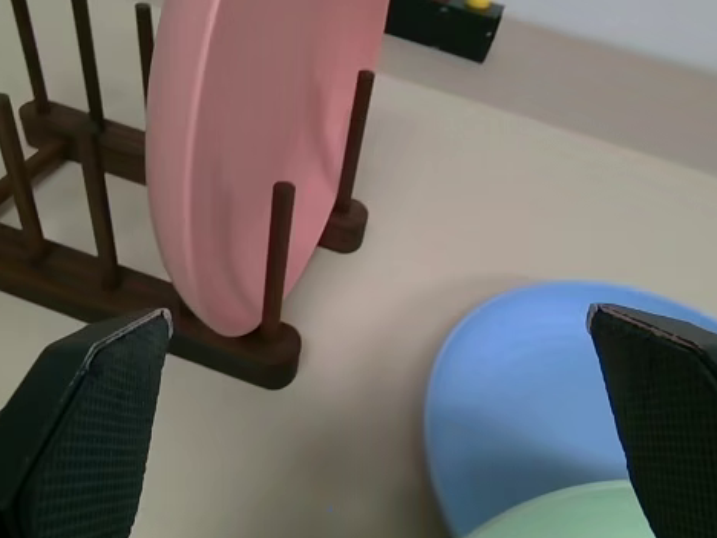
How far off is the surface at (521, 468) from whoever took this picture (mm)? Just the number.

230

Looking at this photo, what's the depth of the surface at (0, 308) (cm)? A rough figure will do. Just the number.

26

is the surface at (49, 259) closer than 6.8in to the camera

no

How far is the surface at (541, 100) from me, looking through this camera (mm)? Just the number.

507

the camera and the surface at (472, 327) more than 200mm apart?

yes

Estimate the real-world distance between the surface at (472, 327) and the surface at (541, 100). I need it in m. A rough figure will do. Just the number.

0.31

